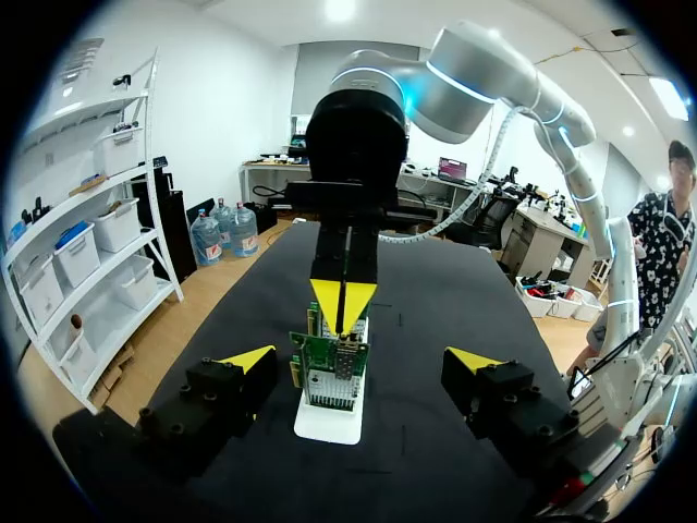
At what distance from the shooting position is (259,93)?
205.2cm

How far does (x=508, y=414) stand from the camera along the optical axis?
0.049 m

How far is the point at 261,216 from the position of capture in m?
2.297

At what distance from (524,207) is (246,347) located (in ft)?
7.868

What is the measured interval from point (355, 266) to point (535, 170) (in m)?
3.526

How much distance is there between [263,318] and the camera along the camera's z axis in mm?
374

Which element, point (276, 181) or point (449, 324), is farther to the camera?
point (276, 181)

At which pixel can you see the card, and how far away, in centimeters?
[332, 377], 19.0 centimeters

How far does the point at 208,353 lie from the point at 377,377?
265 millimetres

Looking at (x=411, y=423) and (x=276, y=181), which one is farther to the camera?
(x=276, y=181)

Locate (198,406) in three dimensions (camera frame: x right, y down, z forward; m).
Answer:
(-0.049, 0.043, 0.048)

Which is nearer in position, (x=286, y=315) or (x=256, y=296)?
(x=286, y=315)

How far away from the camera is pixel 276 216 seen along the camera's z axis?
2569 mm

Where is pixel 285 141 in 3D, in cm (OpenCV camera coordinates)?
(-111.4, -190.5, 299.1)

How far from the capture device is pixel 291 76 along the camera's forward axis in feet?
7.925

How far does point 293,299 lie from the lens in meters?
0.431

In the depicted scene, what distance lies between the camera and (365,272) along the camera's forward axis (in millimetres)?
162

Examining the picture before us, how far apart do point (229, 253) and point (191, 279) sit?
0.496m
